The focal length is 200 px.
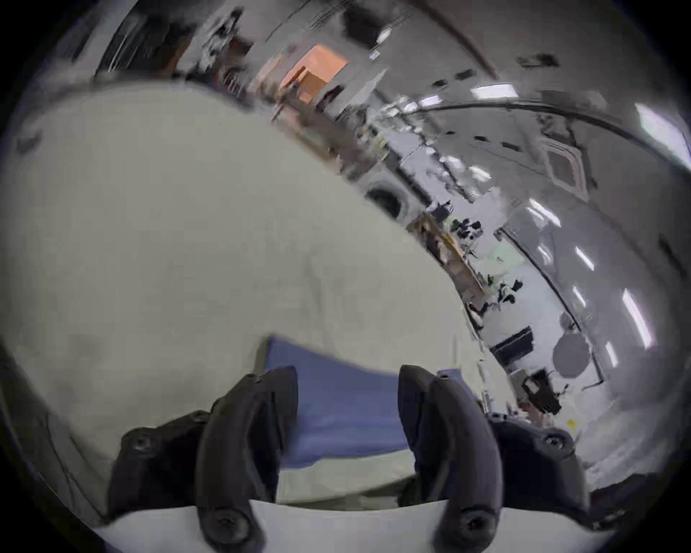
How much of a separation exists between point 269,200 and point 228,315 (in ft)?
0.71

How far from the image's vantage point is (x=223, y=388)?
0.14 metres

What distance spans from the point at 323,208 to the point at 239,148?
0.761ft

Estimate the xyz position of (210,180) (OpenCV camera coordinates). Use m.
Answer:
(-0.198, -0.142, 0.237)

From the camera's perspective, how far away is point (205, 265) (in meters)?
0.18

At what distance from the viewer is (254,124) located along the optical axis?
444 mm

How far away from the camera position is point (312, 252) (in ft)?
1.08

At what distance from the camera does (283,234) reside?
0.30 m

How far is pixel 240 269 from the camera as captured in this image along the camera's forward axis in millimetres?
215

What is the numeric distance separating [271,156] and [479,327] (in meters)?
4.71

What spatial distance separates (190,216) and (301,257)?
16.8 cm

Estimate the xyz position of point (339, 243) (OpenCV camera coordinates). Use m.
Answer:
(-0.014, -0.069, 0.415)

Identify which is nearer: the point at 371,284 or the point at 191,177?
the point at 191,177

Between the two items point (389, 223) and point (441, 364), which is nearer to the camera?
point (441, 364)

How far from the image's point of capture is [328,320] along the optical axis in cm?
27.7

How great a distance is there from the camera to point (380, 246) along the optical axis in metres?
0.59

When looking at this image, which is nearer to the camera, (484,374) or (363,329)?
(363,329)

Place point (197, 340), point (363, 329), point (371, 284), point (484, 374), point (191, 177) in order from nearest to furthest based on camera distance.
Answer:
1. point (197, 340)
2. point (191, 177)
3. point (363, 329)
4. point (371, 284)
5. point (484, 374)

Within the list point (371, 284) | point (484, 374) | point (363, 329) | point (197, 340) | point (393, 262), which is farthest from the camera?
point (484, 374)

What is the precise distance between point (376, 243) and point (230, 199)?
0.42 m

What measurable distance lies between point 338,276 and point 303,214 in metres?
0.14

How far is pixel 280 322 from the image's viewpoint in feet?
0.72

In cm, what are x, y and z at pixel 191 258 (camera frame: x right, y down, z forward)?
(-16.0, -1.9, 17.3)
